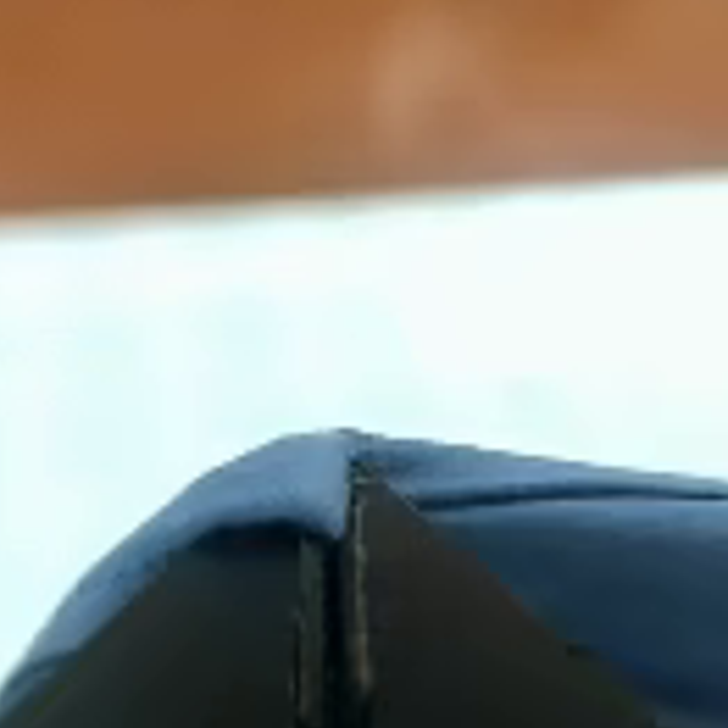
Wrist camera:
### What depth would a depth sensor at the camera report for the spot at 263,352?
~753 millimetres

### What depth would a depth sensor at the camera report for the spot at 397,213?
~831 millimetres

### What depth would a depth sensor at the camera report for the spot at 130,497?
~686 millimetres

